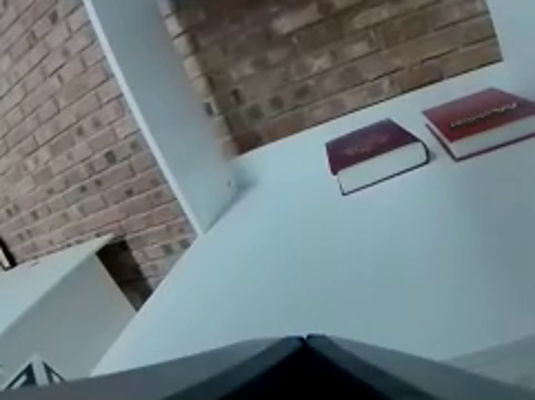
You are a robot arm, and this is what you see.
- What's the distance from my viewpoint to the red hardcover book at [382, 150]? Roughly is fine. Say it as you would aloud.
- Fifty-five centimetres.
